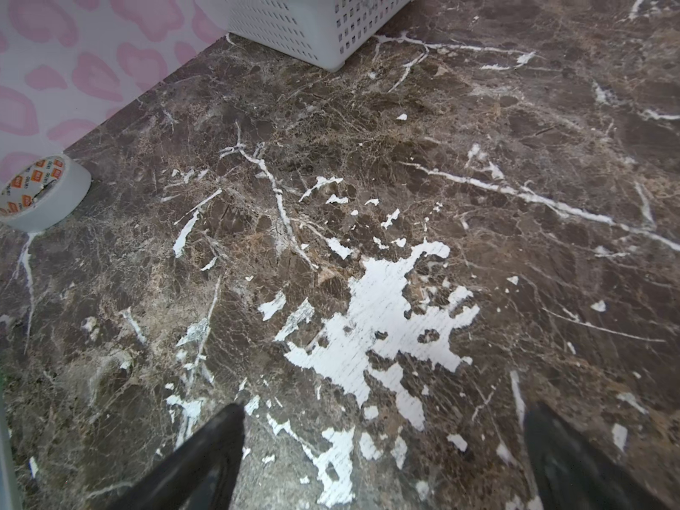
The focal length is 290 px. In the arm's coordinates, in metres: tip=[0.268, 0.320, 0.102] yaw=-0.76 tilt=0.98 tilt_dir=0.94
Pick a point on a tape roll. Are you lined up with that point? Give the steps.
Tape roll: at (60, 188)
Where the gripper would land if it went straight down: (410, 420)
Gap right in the image: about -0.370 m
Gap up in the image: about 0.214 m
Image right, in the arm's axes = (cos(yaw), sin(yaw)) = (cos(-0.76), sin(-0.76)) = (0.725, -0.689)
Image up, in the arm's axes = (-sin(yaw), cos(yaw)) = (0.689, 0.725)
Move = gap right * image right + gap up * image up = -0.370 * (0.725, -0.689) + 0.214 * (0.689, 0.725) = (-0.121, 0.410) m
New position = tip + move = (0.268, 0.320) + (-0.121, 0.410) = (0.147, 0.730) m
Distance to move = sqrt((-0.121)^2 + 0.410^2) = 0.427 m
Lined up (within 0.02 m)? 0.427 >= 0.02, so no
